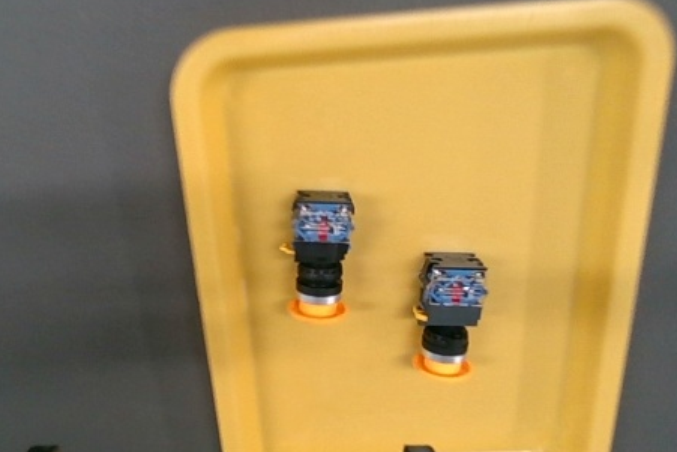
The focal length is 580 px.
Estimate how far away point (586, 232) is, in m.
0.360
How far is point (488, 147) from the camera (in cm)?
34.6
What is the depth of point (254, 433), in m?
0.423
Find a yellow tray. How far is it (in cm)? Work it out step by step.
Pixel: (556, 125)
Edge pixels: (197, 283), (644, 244)
Apparent size = √((644 - 197)² + (283 - 244)²) = 449 px
Real size ≈ 26.5 cm
Depth = focal length · real size / apparent size = 580 · 26.5 / 449 = 34.2 cm
